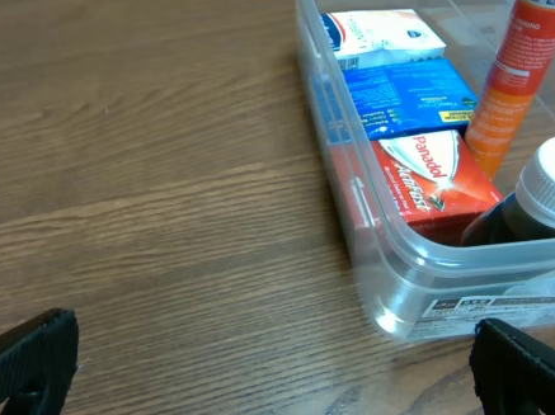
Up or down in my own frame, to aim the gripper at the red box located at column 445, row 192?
down
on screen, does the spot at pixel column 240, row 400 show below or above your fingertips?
below
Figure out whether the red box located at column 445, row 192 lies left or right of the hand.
right
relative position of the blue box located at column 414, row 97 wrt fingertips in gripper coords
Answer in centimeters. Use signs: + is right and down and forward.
[+10.1, -0.1, +22.2]
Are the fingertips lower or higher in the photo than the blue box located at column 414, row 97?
lower
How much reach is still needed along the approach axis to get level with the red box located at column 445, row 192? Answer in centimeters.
14.3
